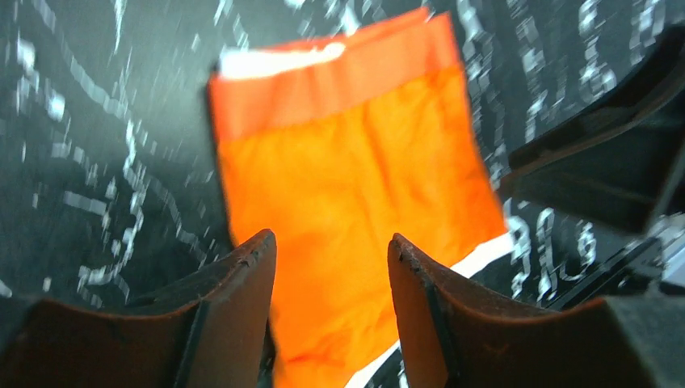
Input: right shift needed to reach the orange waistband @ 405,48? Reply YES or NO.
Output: YES
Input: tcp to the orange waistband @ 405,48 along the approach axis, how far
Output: 13.2 centimetres
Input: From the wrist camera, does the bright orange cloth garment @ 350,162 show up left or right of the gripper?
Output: right
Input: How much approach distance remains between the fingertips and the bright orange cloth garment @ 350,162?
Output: 7.2 centimetres
